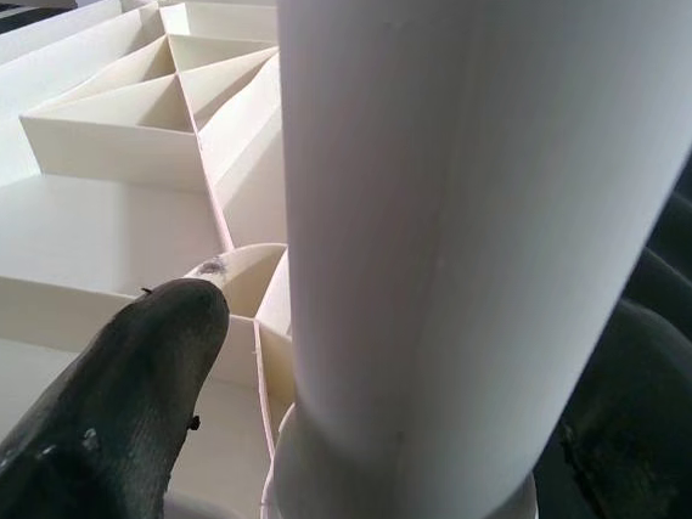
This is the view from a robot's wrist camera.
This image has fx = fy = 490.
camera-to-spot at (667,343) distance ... 7.0cm.
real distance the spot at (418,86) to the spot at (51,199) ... 26.5cm.
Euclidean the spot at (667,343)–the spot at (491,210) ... 4.7cm.
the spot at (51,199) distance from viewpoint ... 24.8cm.
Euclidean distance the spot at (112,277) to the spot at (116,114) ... 14.0cm.
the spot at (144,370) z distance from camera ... 6.7cm.
